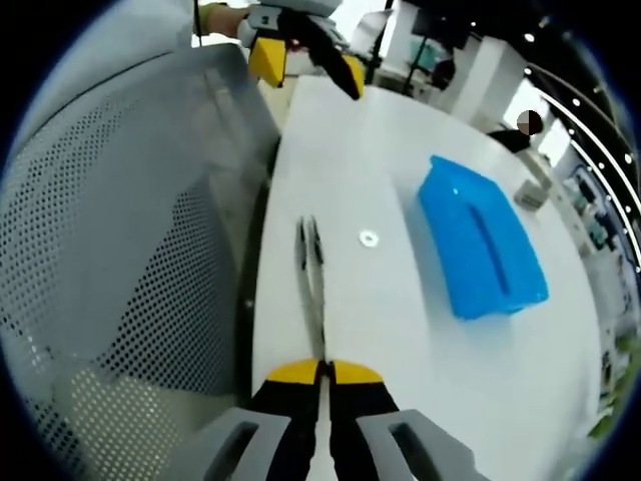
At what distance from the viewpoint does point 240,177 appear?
18.7 cm

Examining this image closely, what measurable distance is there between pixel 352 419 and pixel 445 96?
4.885 m

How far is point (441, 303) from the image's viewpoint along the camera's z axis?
16.0 cm

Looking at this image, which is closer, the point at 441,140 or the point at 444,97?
the point at 441,140

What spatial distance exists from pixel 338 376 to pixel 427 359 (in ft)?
0.293

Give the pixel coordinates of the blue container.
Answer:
(482, 251)

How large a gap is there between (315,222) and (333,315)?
0.079 m

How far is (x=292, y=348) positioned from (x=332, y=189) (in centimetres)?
15.2

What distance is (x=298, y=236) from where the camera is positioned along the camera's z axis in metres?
0.170

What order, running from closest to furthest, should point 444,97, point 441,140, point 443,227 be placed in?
1. point 443,227
2. point 441,140
3. point 444,97

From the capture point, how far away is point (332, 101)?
0.371 meters

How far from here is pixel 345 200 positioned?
0.658 feet

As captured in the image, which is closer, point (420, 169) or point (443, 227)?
point (443, 227)

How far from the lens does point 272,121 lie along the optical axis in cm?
25.6

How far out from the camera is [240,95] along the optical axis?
0.176 m

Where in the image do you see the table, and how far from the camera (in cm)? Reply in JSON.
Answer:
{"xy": [401, 342], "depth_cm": 13.8}

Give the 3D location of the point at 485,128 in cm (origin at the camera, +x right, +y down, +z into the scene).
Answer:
(274.2, -217.0, 230.2)

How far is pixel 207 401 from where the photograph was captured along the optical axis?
0.320 ft

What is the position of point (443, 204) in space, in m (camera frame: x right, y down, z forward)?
(0.116, -0.050, 0.178)
